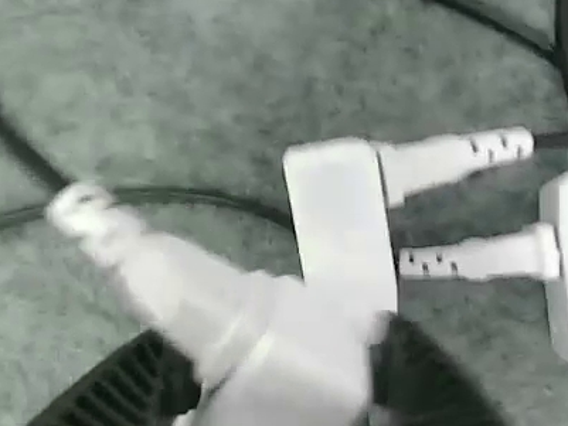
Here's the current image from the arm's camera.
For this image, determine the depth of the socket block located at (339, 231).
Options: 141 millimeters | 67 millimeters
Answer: 141 millimeters
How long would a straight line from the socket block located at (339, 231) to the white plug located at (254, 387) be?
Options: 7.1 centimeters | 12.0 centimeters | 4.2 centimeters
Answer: 4.2 centimeters
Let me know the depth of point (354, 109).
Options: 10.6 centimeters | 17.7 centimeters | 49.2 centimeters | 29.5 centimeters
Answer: 17.7 centimeters
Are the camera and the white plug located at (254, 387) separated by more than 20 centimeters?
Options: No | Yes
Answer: No
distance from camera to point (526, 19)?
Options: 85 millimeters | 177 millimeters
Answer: 177 millimeters
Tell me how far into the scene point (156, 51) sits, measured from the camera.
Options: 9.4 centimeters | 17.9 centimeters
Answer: 17.9 centimeters
